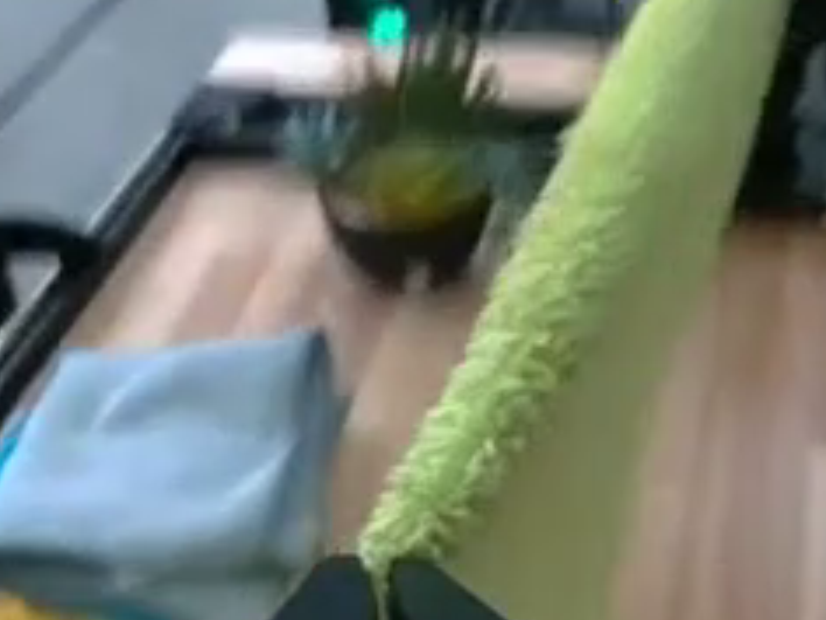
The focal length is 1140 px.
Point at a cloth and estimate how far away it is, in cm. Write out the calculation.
Position in the image: (155, 502)
Opposite edges: (19, 445), (323, 494)
Size in the image = √((323 − 19)² + (494 − 445)²) = 308 px
Physical size ≈ 14.8 cm
Distance = focal length × physical size / size in the image = 1140 × 14.8 / 308 = 54.8 cm
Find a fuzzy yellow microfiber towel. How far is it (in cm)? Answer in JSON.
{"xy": [505, 502], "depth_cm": 15.0}
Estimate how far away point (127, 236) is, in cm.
75.0
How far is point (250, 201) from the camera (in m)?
0.773
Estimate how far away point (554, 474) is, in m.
0.157
